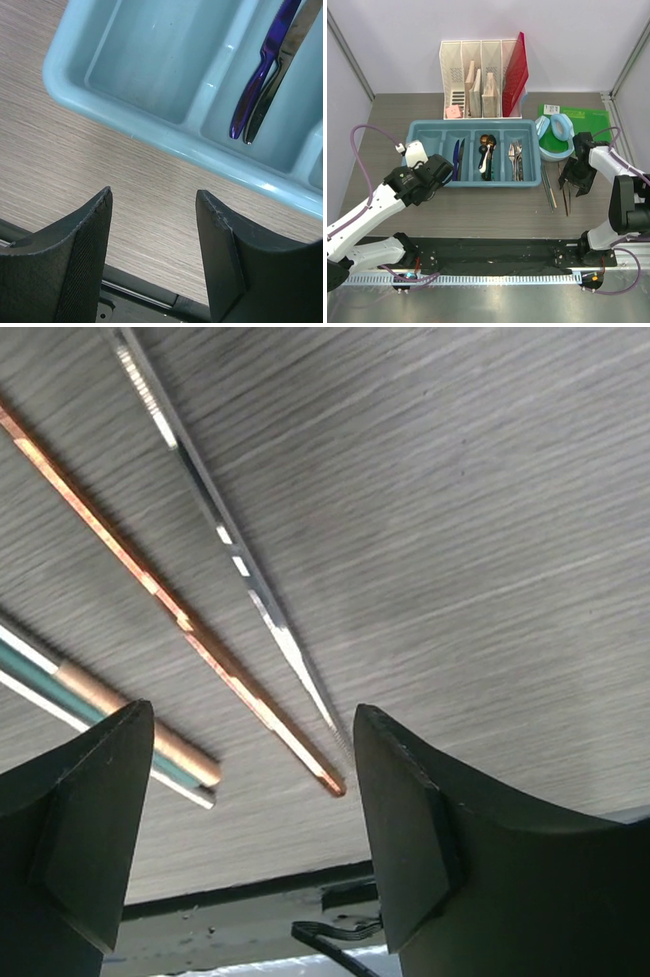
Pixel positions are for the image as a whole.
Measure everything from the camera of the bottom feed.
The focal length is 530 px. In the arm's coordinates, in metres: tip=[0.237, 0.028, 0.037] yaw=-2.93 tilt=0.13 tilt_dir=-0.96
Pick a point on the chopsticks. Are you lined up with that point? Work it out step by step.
Chopsticks: pixel (139, 571)
Spot straight below the gripper: (256, 650)
Error right in the image: about -0.032 m
Error up in the image: about 0.031 m
Image right, in the arm's axes = (cos(yaw), sin(yaw)) = (cos(-2.93), sin(-2.93)) = (-0.978, -0.210)
Image up, in the arm's axes = (-sin(yaw), cos(yaw)) = (0.210, -0.978)
Move = error right * image right + error up * image up = -0.032 * (-0.978, -0.210) + 0.031 * (0.210, -0.978) = (0.038, -0.024) m
Goal = tip + move = (0.237, 0.028) + (0.038, -0.024) = (0.275, 0.004) m
Length of the move = sqrt(0.038^2 + (-0.024)^2) = 0.045 m
Lined up (within 0.02 m)? 0.045 >= 0.02, so no
